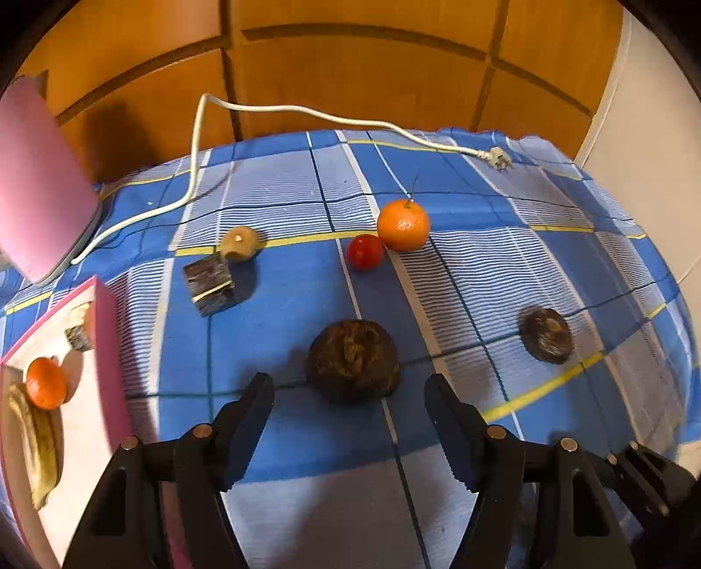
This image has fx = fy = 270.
From this vantage point, how far off is the small red fruit located at 365,251? Tell me briefly.
The depth is 6.9in.
How much distance separates the camera from the dark wrinkled fruit located at 353,365? Tell me briefly.
It's 4.9in away.
I need the actual distance from the spot at 477,430 to the dark wrinkled fruit located at 353,365, not the on-screen one. Tell me briefly.
Just about 2.6in.
Given the dark cut chunk located at 210,284 and the tan fruit located at 238,243, return the one closer to the camera. Tell me briefly.
The closer one is the dark cut chunk.
Tell which is farther away: the spot at 225,289 or the spot at 266,131. Tell me briefly.
The spot at 266,131 is further.
Which is farther out, the spot at 524,239 or the spot at 308,411? Tell me briefly.
That would be the spot at 524,239.
